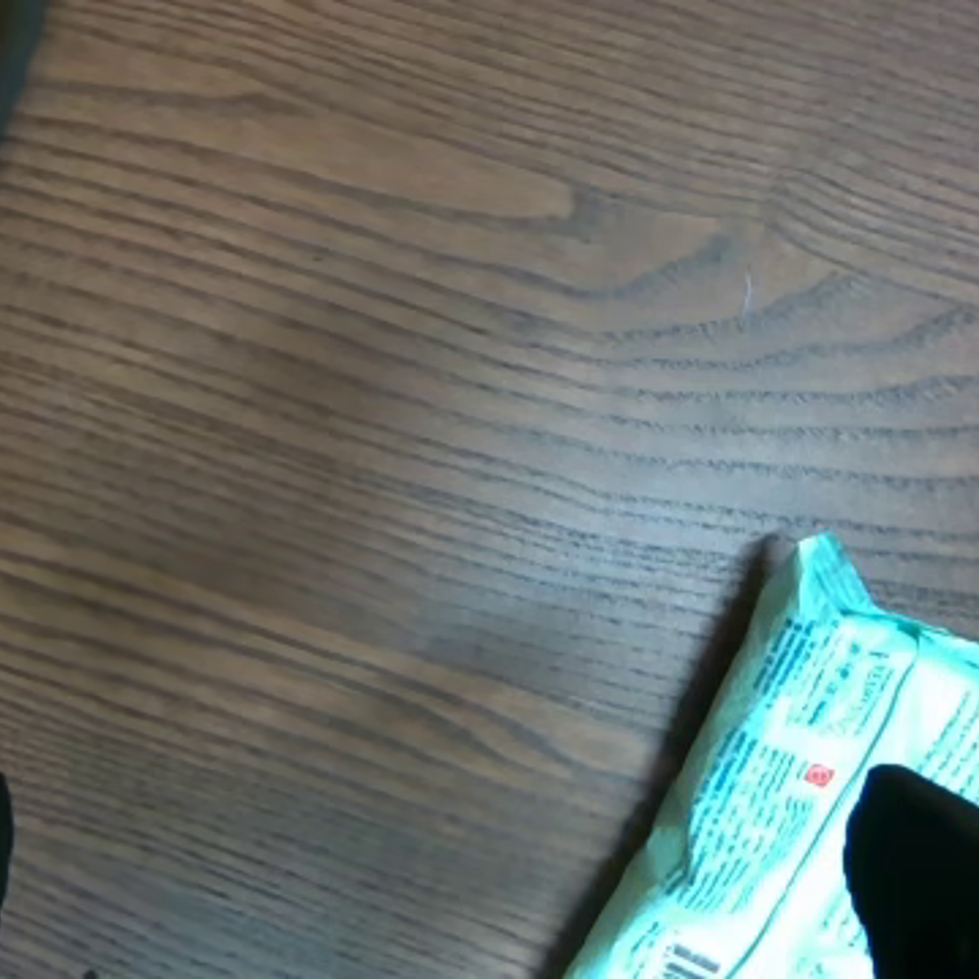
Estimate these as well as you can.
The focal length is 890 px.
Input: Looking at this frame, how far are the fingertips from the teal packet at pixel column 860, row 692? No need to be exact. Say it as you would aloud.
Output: thirteen centimetres
